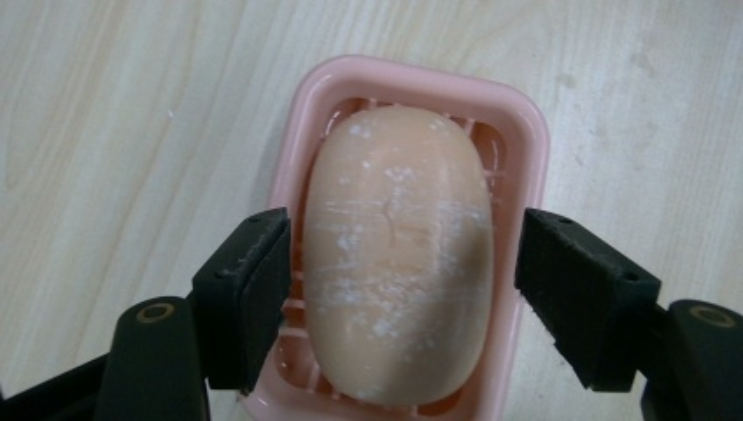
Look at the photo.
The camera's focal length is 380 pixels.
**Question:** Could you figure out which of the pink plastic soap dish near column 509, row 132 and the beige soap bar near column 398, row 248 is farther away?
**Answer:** The pink plastic soap dish is deeper.

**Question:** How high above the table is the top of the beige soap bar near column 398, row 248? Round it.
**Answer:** Its top is 5 cm up.

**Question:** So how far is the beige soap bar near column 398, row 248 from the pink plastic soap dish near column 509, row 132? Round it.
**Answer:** Approximately 6 cm.

